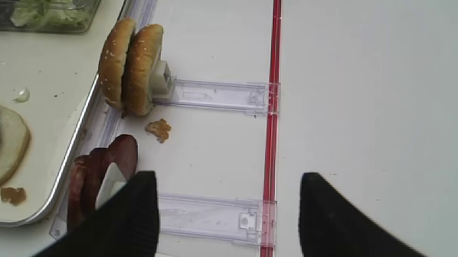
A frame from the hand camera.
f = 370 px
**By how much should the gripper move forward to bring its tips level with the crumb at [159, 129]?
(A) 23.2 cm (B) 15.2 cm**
A

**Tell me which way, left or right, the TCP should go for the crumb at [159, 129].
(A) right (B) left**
B

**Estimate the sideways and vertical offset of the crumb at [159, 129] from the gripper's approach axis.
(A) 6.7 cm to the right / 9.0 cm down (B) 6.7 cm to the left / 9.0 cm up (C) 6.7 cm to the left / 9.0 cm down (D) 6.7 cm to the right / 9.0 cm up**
C

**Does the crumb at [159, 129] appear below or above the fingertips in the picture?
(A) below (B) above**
B

